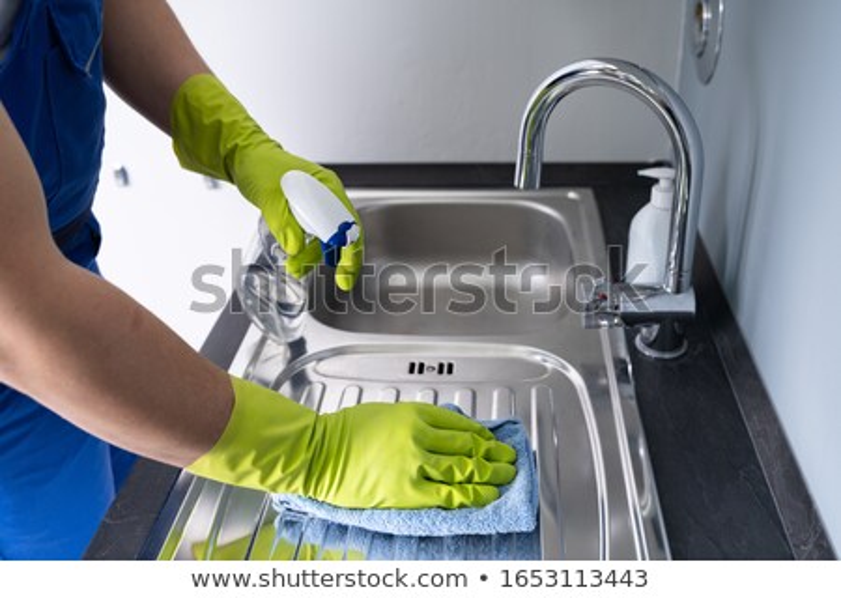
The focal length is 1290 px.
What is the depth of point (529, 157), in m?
1.23
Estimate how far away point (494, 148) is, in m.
1.73
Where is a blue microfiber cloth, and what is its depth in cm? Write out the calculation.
Position in the image: (447, 520)
Edges: (279, 511), (537, 486)
Span in the image = √((537 - 279)² + (511 - 486)²) = 259 px
Real span ≈ 22.9 cm
Depth = focal length · real span / span in the image = 1290 · 22.9 / 259 = 114.1 cm
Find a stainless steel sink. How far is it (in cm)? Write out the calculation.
Position in the image: (460, 369)
Edges: (184, 477), (621, 331)
Span in the image = √((621 - 184)² + (477 - 331)²) = 461 px
Real span ≈ 49.8 cm
Depth = focal length · real span / span in the image = 1290 · 49.8 / 461 = 139.4 cm
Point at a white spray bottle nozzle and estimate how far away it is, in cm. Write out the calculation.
Position in the image: (320, 212)
Edges: (288, 172), (344, 245)
Span in the image = √((344 - 288)² + (245 - 172)²) = 92 px
Real span ≈ 9.4 cm
Depth = focal length · real span / span in the image = 1290 · 9.4 / 92 = 131.8 cm
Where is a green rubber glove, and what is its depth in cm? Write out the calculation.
Position in the image: (359, 453)
Edges: (217, 441), (513, 468)
Span in the image = √((513 - 217)² + (468 - 441)²) = 297 px
Real span ≈ 26.4 cm
Depth = focal length · real span / span in the image = 1290 · 26.4 / 297 = 114.7 cm
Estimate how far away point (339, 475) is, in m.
1.15
